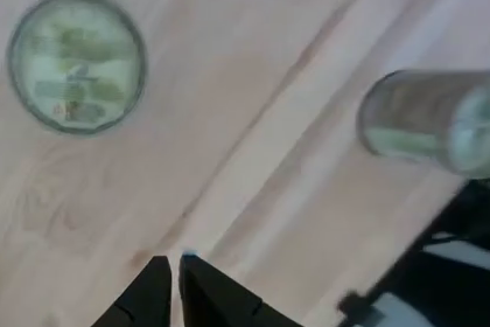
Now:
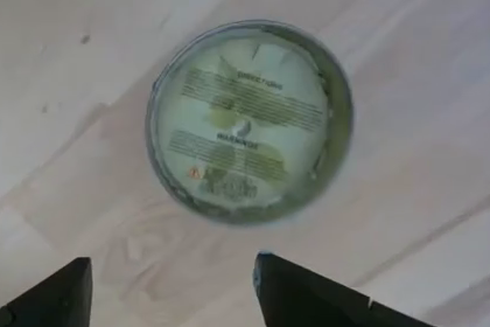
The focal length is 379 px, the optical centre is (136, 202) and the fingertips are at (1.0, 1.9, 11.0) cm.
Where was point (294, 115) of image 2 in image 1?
[113, 51]
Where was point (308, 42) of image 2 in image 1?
out of view
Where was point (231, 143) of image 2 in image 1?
[78, 81]
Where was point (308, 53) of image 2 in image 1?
[107, 7]
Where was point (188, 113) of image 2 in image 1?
[41, 68]
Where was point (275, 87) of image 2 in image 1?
[94, 35]
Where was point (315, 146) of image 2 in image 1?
[135, 69]
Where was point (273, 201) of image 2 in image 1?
[119, 115]
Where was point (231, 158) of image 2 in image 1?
[81, 92]
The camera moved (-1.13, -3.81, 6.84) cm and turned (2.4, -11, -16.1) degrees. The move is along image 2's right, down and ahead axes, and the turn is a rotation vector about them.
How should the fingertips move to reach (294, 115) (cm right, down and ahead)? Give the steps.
Same point in image 1: (113, 51)
Lens distortion: small
Without the rotation = (113, 51) rotated by (-2.4, 11, 16.1) degrees = (226, 76)
Shift in x = 226 - 294 = -68 px
Pixels from centre = 226 - 136 = 90 px
Depth = (focal length × move right - pixels from centre × move ahead) / shift = (379 × (-1.13) - 90 × 6.84) / (-68) = (-428.27 - 615.6) / (-68) = -1043.87 / (-68) = 15.4 cm
Right of the camera = (x - centre x) × depth / focal length = (294 - 136) × 15.4 / 379 = 6.4 cm
Down from the camera = (y - centre y) × depth / focal length = (115 - 202) × 15.4 / 379 = -3.5 cm
From the fingertips = (right, down, depth) - fingertips = (6.4, -3.5, 15.4) - (1.0, 1.9, 11.0) = (5.4, -5.4, 4.4) cm
Would closing now pinch that exact spot? no
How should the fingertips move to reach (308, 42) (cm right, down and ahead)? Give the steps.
Same point in image 1: out of view, so can't triangulate
Depth ≈ 13.8 cm
Right of the camera ≈ 6.4 cm
Down from the camera ≈ -5.9 cm
From the fingertips = (right, down, depth) - fingertips = (6.4, -5.9, 13.8) - (1.0, 1.9, 11.0) = (5.4, -7.8, 2.8) cm
Would closing now pinch that exact spot? no
